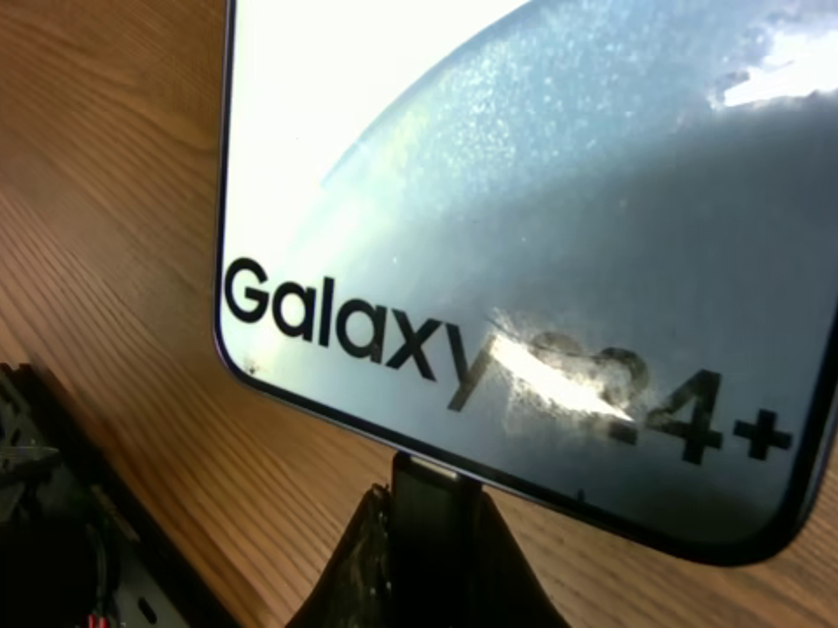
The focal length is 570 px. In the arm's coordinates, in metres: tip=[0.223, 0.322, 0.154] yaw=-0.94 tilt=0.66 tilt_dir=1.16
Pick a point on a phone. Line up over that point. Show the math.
Phone: at (563, 192)
Spot straight below the gripper: (585, 439)
Error right in the picture ≈ 0.026 m, ignoring height (the point only appears left of the landing spot because of the viewpoint)
Error up in the picture ≈ 0.044 m
Picture right, in the arm's axes = (cos(yaw), sin(yaw)) = (cos(-0.94), sin(-0.94)) = (0.590, -0.808)
Picture up, in the arm's axes = (-sin(yaw), cos(yaw)) = (0.808, 0.590)
Move = error right × picture right + error up × picture up = 0.026 × (0.590, -0.808) + 0.044 × (0.808, 0.590) = (0.051, 0.005) m
Target = tip + move = (0.223, 0.322) + (0.051, 0.005) = (0.274, 0.327) m
Length of the move = √(0.051² + 0.005²) = 0.051 m
Lined up before the move (within 0.02 m)? 0.051 ≥ 0.02, so no
